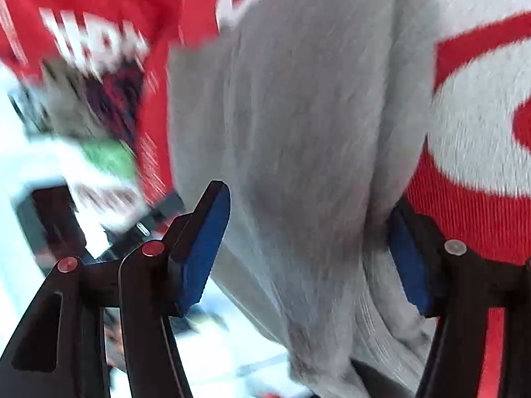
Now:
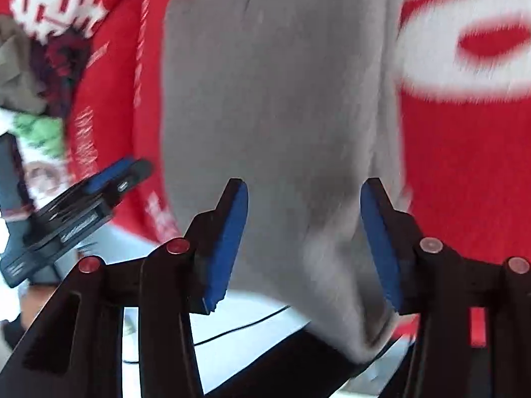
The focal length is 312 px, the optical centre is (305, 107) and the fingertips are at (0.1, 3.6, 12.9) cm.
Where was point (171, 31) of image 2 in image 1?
[172, 83]
